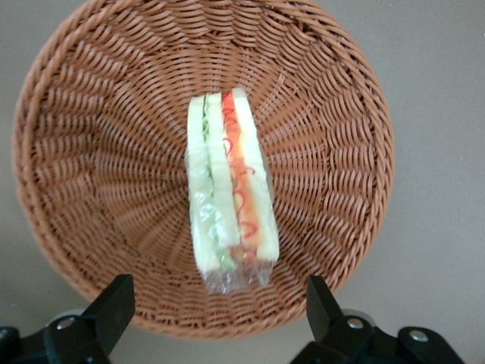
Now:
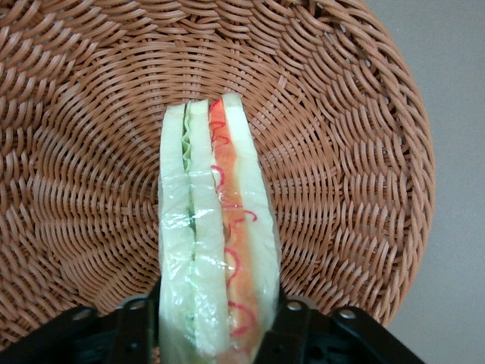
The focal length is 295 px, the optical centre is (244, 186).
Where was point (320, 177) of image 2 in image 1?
[311, 151]
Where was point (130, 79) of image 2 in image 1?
[168, 78]
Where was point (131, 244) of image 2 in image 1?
[168, 202]
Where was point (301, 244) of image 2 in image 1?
[297, 204]
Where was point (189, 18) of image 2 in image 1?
[211, 32]
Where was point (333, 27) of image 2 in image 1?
[316, 39]
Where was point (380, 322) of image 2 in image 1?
[356, 258]
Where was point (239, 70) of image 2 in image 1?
[249, 70]
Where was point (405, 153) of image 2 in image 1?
[371, 129]
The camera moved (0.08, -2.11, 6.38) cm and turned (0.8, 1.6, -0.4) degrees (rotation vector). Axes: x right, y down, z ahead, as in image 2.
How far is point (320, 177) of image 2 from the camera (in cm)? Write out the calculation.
Match in image 1: (311, 151)
Lens distortion: small
Corrected for the turn = (311, 151) rotated by (-0.8, -1.6, 0.4) degrees = (303, 156)
Shift in y = 156 − 177 = -21 px
Pixels from centre = 156 − 186 = -30 px
Depth = (focal length × move down − pixels from centre × move ahead) ÷ shift = (295 × (-2.11) − (-30) × 6.38) ÷ (-21) = (-622.45 − (-191.4)) ÷ (-21) = -431.05 ÷ (-21) = 20.5 cm
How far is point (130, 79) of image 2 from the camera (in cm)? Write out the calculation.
Match in image 1: (168, 78)
Lens distortion: small
Corrected for the turn = (168, 78) rotated by (-0.8, -1.6, 0.4) degrees = (160, 81)
Shift in x = 160 − 130 = 30 px
Pixels from centre = 160 − 244 = -84 px
Depth = (focal length × move right − pixels from centre × move ahead) ÷ shift = (295 × 0.08 − (-84) × 6.38) ÷ 30 = (23.6 − (-535.92)) ÷ 30 = 559.52 ÷ 30 = 18.7 cm
